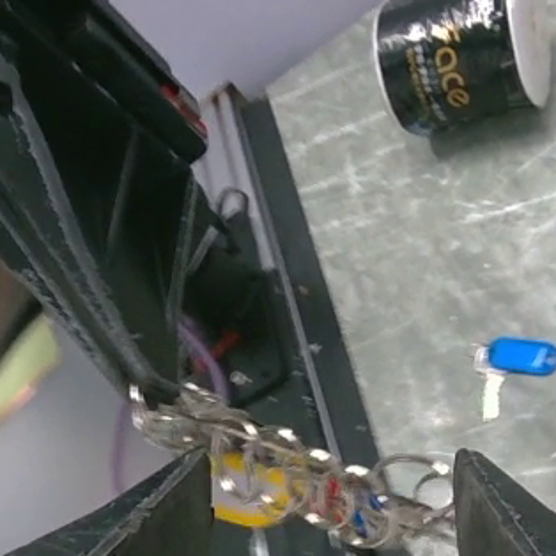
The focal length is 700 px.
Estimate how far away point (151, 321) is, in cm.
18.4
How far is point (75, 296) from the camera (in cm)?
17.1
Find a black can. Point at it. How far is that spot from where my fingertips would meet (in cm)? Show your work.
Where the fingertips would meet: at (329, 465), depth ≈ 14.9 cm
Black can: at (461, 46), depth ≈ 46.8 cm
Ahead = object depth - fingertip depth = 46.8 - 14.9 = 31.9 cm
Right of the fingertips ≈ 7.7 cm
Down from the fingertips ≈ -24.3 cm
Distance = sqrt(ahead^2 + right^2 + down^2) = sqrt(31.9^2 + 7.7^2 + (-24.3)^2) = 40.8 cm
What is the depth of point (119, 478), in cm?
57.9
